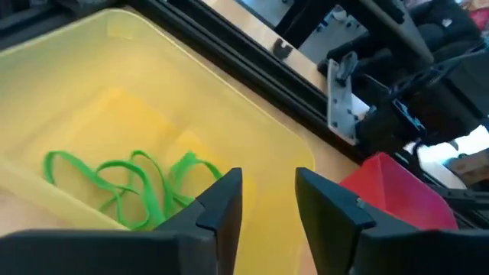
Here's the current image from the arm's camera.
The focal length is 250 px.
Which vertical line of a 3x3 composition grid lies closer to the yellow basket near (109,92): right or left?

left

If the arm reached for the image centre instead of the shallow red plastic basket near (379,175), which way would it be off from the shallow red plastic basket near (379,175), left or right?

left

